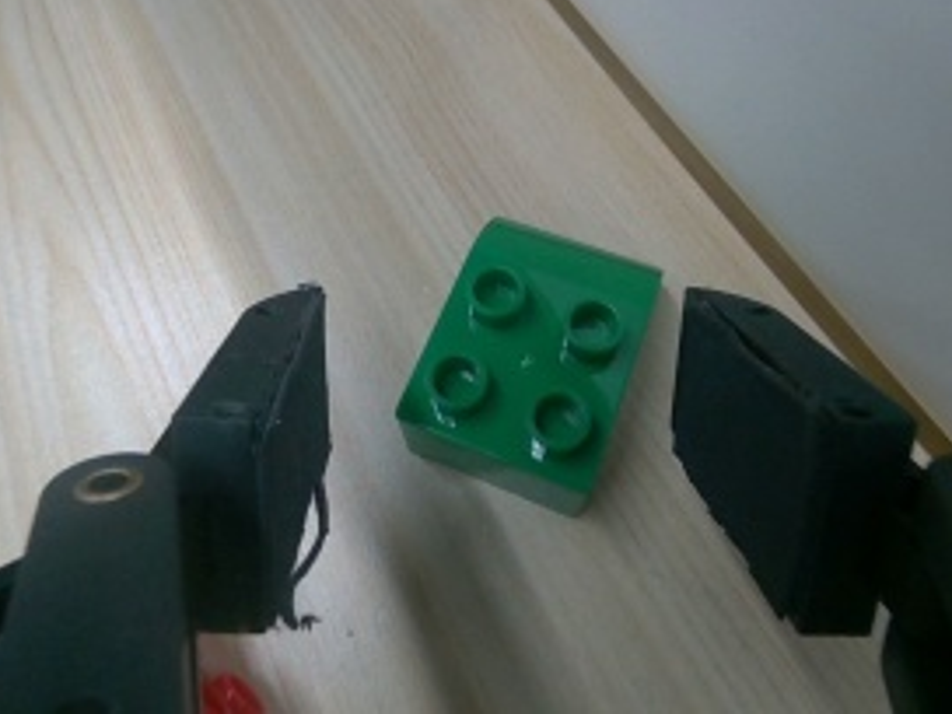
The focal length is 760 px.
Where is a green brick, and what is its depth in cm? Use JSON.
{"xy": [533, 383], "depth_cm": 11.7}
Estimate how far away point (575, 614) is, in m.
0.120
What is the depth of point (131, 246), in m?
0.158
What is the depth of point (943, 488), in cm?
6.1
